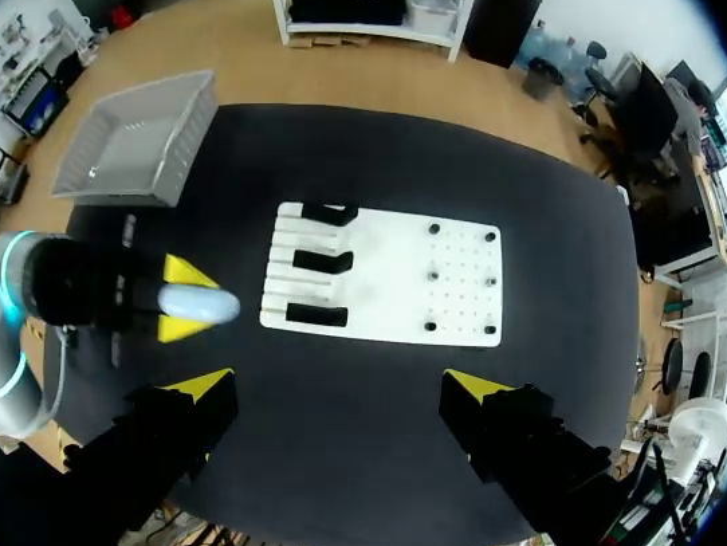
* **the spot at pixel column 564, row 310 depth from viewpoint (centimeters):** 34
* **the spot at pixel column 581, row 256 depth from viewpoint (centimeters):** 36
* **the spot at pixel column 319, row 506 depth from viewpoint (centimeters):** 27
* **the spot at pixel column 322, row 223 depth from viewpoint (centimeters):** 34
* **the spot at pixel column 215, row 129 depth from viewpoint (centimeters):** 38
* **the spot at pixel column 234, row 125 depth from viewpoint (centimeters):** 39
